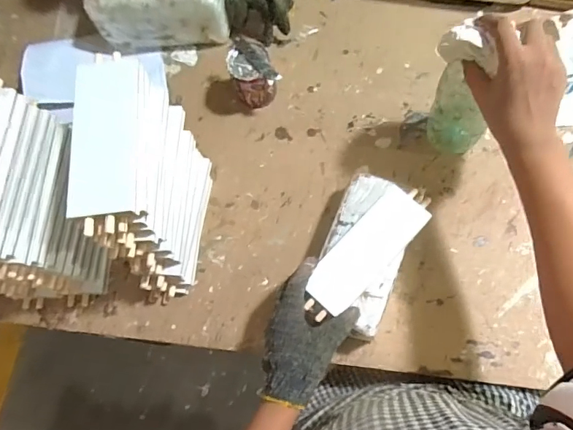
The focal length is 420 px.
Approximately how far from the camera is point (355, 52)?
0.707 m

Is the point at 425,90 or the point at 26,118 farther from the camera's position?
the point at 425,90

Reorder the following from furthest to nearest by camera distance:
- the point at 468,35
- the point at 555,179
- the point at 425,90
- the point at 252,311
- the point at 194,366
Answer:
1. the point at 194,366
2. the point at 425,90
3. the point at 252,311
4. the point at 468,35
5. the point at 555,179

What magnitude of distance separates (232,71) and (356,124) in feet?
0.644

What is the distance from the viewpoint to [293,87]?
698 mm

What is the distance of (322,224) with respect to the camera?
2.010 ft

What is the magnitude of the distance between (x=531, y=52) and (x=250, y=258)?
416mm

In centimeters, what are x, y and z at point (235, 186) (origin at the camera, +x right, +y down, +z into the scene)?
(-7.2, -4.0, 65.0)

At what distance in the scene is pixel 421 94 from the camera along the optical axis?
0.664 meters

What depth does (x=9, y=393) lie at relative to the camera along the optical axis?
4.533 feet

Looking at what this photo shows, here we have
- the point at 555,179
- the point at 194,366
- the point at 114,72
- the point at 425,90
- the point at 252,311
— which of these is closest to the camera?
the point at 555,179

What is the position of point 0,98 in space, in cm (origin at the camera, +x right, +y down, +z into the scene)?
(-28.9, -11.6, 48.3)

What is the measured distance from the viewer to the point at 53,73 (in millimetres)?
718

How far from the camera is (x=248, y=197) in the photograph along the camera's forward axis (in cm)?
64.1

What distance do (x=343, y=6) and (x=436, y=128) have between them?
0.983ft

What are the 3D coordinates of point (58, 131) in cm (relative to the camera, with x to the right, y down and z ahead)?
(-26.7, -9.5, 54.8)

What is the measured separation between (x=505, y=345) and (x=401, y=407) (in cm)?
25.5

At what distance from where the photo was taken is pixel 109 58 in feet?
1.643

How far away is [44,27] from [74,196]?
0.496 metres

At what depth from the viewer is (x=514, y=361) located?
507 millimetres

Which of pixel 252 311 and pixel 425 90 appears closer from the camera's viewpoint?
pixel 252 311

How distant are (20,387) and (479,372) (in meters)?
1.427

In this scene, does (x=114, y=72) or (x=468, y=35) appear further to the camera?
(x=114, y=72)
